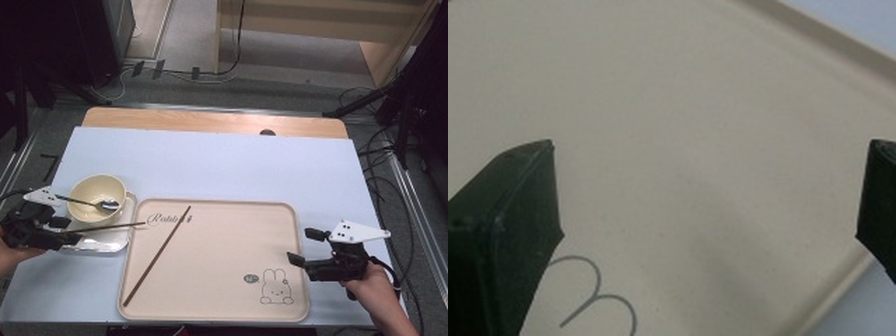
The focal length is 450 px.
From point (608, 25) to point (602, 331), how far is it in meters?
0.18

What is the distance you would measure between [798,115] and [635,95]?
0.08 m

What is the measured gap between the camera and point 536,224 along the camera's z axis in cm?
8.8

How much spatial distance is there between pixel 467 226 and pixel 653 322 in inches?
4.22

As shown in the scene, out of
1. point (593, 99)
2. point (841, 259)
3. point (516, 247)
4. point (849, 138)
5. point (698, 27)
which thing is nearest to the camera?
point (516, 247)

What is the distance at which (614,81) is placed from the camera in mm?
236

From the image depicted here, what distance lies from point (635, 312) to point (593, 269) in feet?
0.08

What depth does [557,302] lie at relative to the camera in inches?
6.70

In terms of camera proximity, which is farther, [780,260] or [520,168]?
[780,260]

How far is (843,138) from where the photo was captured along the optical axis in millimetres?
193

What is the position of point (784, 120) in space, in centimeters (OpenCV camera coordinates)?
(5.2, -2.2, 20.4)

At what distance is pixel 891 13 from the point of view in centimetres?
23.9

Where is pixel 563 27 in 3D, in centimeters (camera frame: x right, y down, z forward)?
(-6.6, -8.5, 26.9)

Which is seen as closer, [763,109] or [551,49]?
[763,109]

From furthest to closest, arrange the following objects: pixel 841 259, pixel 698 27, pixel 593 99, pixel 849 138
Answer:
pixel 698 27
pixel 593 99
pixel 849 138
pixel 841 259

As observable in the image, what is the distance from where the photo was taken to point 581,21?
27.0cm

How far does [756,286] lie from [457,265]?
11.7cm

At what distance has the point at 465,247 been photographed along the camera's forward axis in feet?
0.22

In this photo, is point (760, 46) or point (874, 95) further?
point (760, 46)

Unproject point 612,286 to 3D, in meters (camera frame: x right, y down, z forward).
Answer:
(-0.022, 0.044, 0.171)

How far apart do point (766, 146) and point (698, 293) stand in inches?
2.85

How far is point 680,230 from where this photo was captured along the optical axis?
0.18m

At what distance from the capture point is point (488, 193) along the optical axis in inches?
2.99
